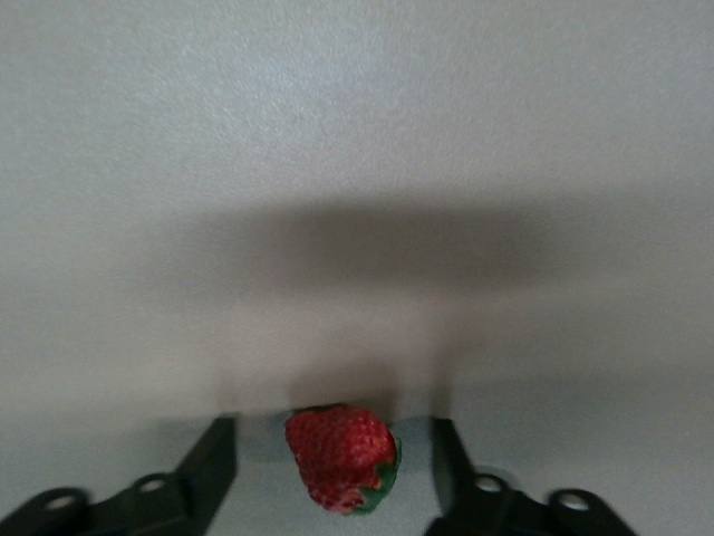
Question: how much distance between gripper fingers and the green leafy cap at 377,495
Answer: The fingertips are 40mm from the green leafy cap at 377,495.

